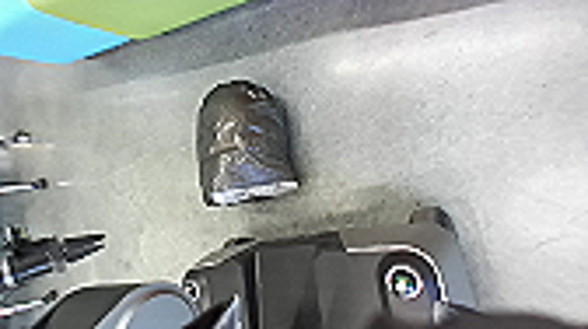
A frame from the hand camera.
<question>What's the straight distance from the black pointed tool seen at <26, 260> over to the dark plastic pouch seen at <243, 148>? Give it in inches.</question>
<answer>The distance of the black pointed tool seen at <26, 260> from the dark plastic pouch seen at <243, 148> is about 18.7 inches.</answer>
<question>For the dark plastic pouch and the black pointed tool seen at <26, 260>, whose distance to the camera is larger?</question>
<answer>Given the dark plastic pouch and the black pointed tool seen at <26, 260>, the farther one from the lens is the dark plastic pouch.</answer>
